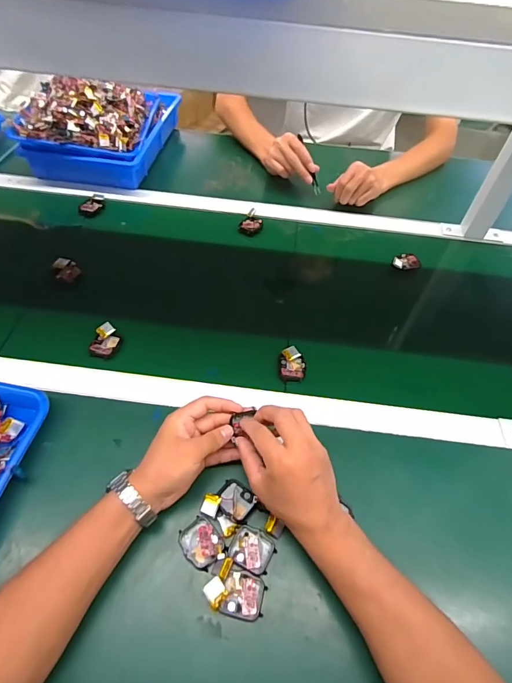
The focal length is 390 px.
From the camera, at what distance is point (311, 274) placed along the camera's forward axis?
4.030 feet

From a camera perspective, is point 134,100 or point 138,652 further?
point 134,100

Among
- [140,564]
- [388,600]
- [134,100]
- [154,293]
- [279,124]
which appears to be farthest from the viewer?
[154,293]

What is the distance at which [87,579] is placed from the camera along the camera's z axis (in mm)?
352

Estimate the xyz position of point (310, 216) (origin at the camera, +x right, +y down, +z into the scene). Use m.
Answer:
(0.106, -0.243, 0.749)

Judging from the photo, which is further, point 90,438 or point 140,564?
point 90,438

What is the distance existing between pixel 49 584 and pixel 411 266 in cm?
67.4

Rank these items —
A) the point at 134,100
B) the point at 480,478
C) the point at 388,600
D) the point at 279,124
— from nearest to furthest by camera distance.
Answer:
the point at 388,600
the point at 480,478
the point at 134,100
the point at 279,124

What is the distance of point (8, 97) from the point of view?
103.7 centimetres

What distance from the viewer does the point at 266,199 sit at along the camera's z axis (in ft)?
2.806

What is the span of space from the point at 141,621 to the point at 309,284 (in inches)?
40.22

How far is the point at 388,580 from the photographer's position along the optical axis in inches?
13.61

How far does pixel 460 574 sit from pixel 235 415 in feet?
0.964

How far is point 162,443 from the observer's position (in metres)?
0.408

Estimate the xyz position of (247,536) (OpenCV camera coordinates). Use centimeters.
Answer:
(-0.9, 20.6, 40.6)

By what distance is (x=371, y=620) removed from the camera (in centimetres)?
33.8

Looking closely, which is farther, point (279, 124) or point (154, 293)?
point (154, 293)

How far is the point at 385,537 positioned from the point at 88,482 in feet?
1.128

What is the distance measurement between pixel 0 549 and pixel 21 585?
0.100 m

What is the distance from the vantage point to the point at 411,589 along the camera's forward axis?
1.122 ft

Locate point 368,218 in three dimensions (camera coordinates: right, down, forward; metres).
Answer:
(0.224, -0.244, 0.764)

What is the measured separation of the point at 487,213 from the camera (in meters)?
0.698

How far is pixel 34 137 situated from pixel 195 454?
0.682 metres
